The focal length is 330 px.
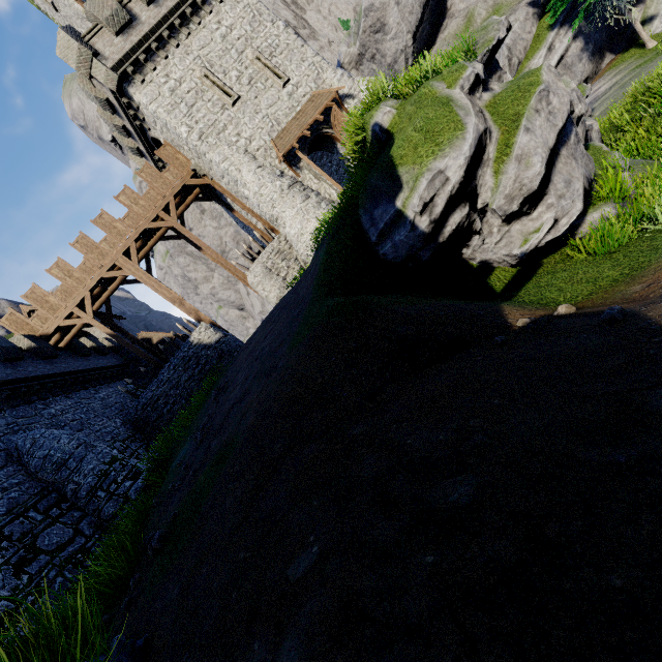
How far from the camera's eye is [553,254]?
800 centimetres

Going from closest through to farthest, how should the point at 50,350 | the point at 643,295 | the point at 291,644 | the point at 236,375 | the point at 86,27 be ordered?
1. the point at 291,644
2. the point at 643,295
3. the point at 236,375
4. the point at 50,350
5. the point at 86,27

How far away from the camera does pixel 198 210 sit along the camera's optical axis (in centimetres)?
4753

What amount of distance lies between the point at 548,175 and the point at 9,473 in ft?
58.9

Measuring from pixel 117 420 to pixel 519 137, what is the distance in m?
22.6

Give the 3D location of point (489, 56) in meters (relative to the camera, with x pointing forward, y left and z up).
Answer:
(10.13, -4.86, 8.41)

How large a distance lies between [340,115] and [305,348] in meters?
18.9

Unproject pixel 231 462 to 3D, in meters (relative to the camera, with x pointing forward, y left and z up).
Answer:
(5.80, 1.75, -2.31)

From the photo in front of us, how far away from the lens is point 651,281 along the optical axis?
523 centimetres

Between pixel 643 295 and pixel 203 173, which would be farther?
pixel 203 173

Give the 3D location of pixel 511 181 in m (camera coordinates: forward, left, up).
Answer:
(6.72, -3.66, 3.03)

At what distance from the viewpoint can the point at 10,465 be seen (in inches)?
454

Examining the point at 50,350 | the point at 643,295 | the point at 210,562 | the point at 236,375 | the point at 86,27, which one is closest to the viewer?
the point at 210,562

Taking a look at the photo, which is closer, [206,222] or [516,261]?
[516,261]

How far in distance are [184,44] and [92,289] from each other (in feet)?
51.0

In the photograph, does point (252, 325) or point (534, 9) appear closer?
point (534, 9)

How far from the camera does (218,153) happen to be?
63.9 feet

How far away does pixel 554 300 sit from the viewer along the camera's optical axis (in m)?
6.30

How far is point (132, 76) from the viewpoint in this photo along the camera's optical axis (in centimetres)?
1856

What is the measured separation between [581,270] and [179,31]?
2481 centimetres

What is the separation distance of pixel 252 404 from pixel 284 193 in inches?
625

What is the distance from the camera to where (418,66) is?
877cm

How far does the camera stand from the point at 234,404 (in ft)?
28.9
